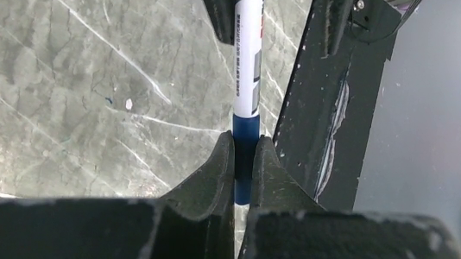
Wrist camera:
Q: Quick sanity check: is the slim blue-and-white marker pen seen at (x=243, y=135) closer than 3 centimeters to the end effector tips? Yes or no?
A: Yes.
